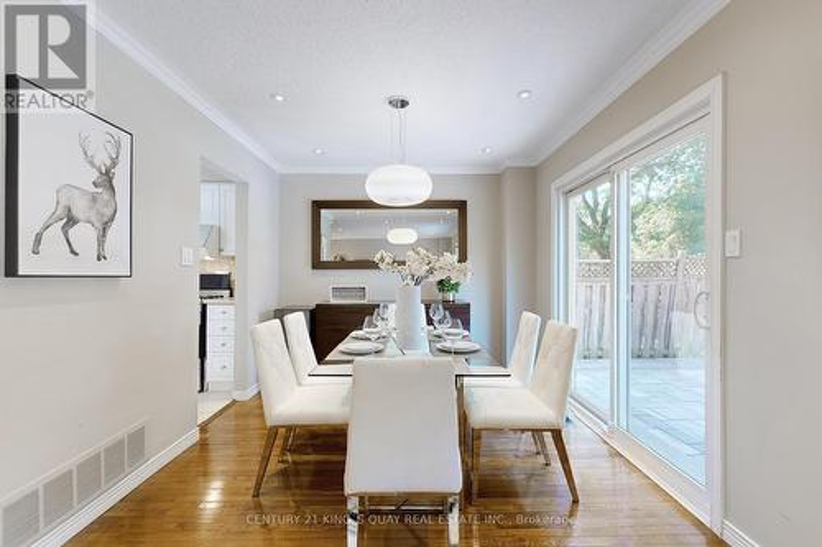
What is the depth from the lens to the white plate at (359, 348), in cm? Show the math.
Opposite edges: (339, 349), (384, 347)
Actual size parallel to the image plane ≈ 26.8 cm
Size in the image = √((384 - 339)² + (349 - 347)²) = 45 px
Focal length ≈ 430 px
Distance from the camera = focal length × actual size / size in the image = 430 × 26.8 / 45 = 256.1 cm
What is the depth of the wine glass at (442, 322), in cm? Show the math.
Opposite edges: (443, 310), (442, 338)
Actual size parallel to the image plane ≈ 18.7 cm
Size in the image = √((443 - 442)² + (338 - 310)²) = 28 px
Distance from the camera = focal length × actual size / size in the image = 430 × 18.7 / 28 = 287.2 cm
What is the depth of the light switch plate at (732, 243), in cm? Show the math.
Opposite edges: (732, 228), (732, 258)
Actual size parallel to the image plane ≈ 12.6 cm
Size in the image = 258 - 228 = 30 px
Distance from the camera = focal length × actual size / size in the image = 430 × 12.6 / 30 = 180.6 cm
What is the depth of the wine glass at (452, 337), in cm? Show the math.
Opposite edges: (451, 317), (451, 353)
Actual size parallel to the image plane ≈ 25.7 cm
Size in the image = 353 - 317 = 36 px
Distance from the camera = focal length × actual size / size in the image = 430 × 25.7 / 36 = 307.0 cm
